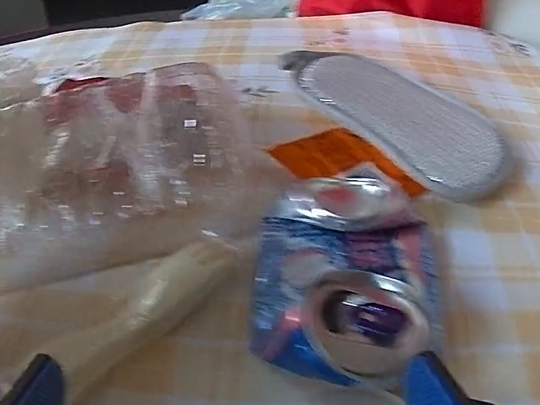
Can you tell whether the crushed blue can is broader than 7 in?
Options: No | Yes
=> No
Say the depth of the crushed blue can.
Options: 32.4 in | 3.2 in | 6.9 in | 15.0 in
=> 6.9 in
